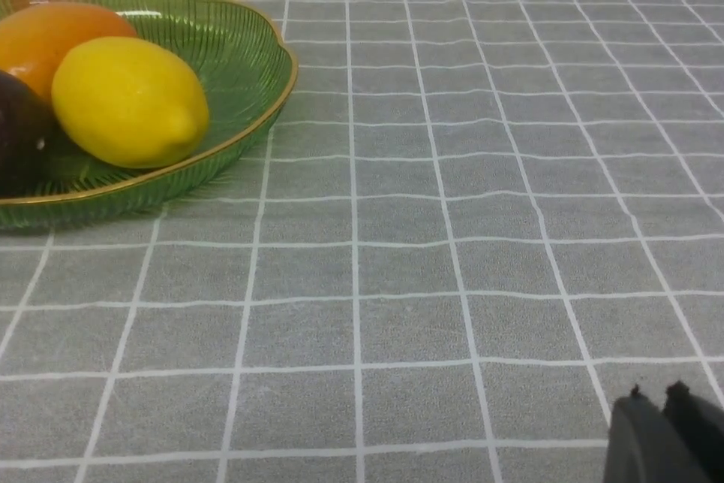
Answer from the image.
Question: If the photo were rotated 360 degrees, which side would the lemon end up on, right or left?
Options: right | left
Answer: left

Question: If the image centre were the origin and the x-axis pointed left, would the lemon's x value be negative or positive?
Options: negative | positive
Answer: positive

